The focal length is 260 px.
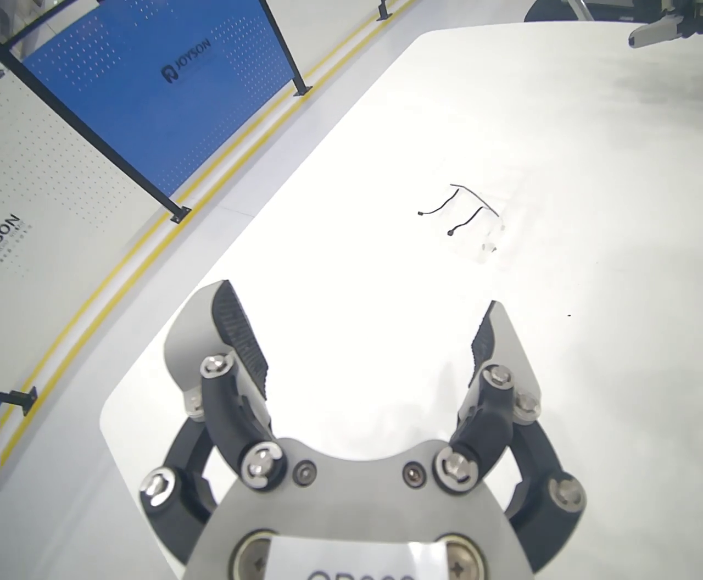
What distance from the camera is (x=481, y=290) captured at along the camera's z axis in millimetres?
247

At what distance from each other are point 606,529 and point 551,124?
420mm

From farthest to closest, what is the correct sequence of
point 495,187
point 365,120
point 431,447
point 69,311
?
point 69,311
point 365,120
point 495,187
point 431,447

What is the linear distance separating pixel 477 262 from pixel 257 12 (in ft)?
7.89

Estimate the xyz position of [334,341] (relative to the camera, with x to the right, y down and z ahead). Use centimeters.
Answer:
(-2.2, 5.3, 27.5)

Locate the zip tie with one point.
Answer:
[483,202]

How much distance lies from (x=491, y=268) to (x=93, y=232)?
2177 millimetres

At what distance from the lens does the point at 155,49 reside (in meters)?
1.32

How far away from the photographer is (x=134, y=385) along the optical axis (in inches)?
13.17

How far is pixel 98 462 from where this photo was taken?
1.06 meters

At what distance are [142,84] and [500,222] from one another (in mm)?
2041

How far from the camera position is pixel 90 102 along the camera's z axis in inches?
47.92

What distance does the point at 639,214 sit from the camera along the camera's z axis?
22.3 centimetres

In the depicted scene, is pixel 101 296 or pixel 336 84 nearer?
pixel 101 296

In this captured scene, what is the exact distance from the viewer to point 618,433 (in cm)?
15.6

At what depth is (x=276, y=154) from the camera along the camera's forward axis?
1.77m

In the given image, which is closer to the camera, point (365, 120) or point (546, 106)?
point (546, 106)

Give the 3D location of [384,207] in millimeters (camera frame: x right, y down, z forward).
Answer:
(37, -109, 348)
